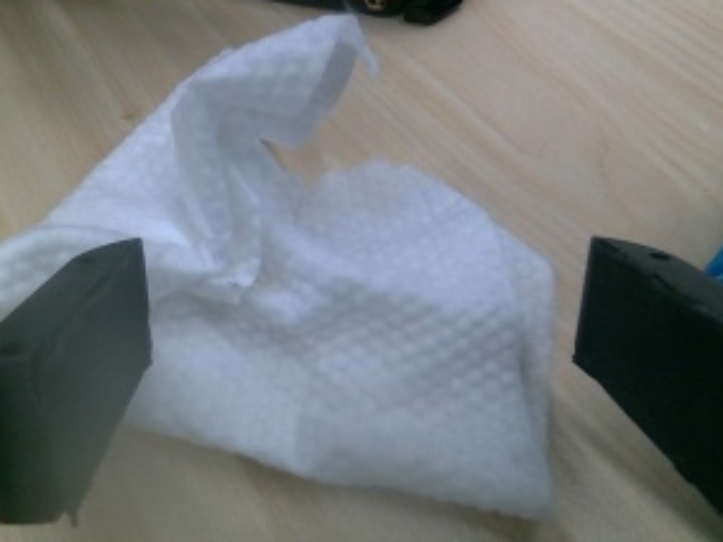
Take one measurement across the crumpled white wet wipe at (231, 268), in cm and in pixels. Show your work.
Physical size: about 9.3 cm
Edges: (123, 144), (429, 497)
Size in the image = sqrt((429 - 123)^2 + (497 - 144)^2) = 467 px
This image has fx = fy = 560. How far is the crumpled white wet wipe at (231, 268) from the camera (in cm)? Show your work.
Depth = focal length * physical size / size in the image = 560 * 9.3 / 467 = 11.2 cm
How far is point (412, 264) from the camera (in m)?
0.122
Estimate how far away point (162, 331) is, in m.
0.105
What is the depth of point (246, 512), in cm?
10.5
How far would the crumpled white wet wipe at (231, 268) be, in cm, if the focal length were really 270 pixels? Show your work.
Depth = focal length * physical size / size in the image = 270 * 9.3 / 467 = 5.4 cm
